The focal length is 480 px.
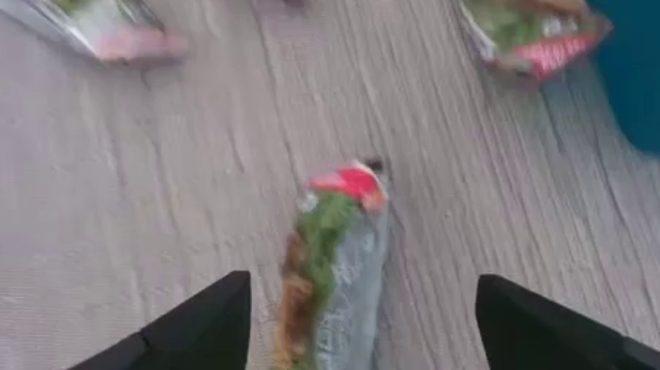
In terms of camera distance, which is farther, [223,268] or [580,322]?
[223,268]

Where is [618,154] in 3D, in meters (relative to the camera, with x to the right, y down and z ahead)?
(0.107, -0.011, 0.176)

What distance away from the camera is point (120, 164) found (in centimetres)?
18.2

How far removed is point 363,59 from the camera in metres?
0.19

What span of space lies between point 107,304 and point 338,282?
0.293ft

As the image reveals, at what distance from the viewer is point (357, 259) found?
6.03 inches

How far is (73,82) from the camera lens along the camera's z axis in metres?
0.19

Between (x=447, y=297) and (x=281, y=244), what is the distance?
62mm

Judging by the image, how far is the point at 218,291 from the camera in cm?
8.6

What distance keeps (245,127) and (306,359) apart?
0.09 metres

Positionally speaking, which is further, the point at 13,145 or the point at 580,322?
the point at 13,145

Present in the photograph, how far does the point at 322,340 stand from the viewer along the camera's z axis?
14.5 cm

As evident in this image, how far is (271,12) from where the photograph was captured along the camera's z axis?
7.53 inches

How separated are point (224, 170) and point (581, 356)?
0.461ft

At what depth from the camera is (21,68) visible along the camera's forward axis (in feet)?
0.62

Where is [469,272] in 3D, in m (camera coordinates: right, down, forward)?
(0.050, 0.031, 0.168)

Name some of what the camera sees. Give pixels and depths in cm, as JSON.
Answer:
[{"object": "red-and-green bar", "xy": [327, 303], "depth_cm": 14.7}]
